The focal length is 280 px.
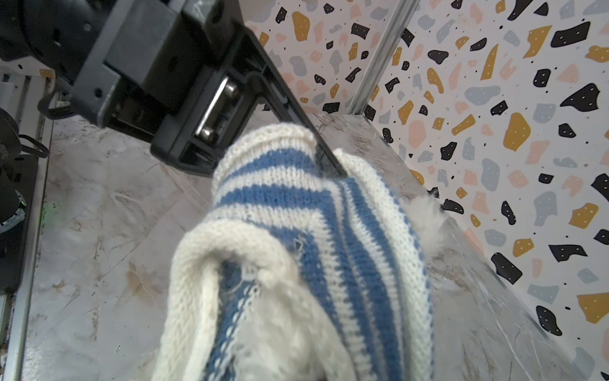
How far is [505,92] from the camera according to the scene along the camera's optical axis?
23.01 inches

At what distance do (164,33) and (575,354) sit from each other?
71.9 centimetres

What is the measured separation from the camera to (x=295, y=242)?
0.299 feet

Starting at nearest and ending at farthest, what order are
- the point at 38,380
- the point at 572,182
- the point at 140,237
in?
1. the point at 38,380
2. the point at 140,237
3. the point at 572,182

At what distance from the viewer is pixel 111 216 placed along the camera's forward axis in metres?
0.363

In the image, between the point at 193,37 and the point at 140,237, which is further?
the point at 140,237

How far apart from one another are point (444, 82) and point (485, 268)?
380 mm

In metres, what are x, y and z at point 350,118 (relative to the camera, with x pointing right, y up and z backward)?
(0.119, 0.178, -0.796)

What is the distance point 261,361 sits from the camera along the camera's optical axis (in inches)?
2.83

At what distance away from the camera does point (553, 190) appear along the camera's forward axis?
530mm

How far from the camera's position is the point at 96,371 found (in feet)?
0.818

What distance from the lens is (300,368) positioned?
2.78 inches

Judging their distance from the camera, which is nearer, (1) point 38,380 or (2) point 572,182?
(1) point 38,380

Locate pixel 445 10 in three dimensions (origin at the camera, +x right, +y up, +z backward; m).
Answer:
(0.298, 0.361, -0.671)

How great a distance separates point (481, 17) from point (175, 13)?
0.695m

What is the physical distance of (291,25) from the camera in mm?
652

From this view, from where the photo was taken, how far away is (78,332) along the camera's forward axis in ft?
0.869

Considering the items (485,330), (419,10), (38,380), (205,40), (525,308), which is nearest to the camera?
(205,40)

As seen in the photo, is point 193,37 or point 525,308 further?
point 525,308

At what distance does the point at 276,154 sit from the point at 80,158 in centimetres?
44.9

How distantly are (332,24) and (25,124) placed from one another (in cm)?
62.9

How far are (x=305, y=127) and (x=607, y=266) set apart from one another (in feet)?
1.952

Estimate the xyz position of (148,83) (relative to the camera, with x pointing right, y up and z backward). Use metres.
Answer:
(-0.055, 0.035, -0.097)
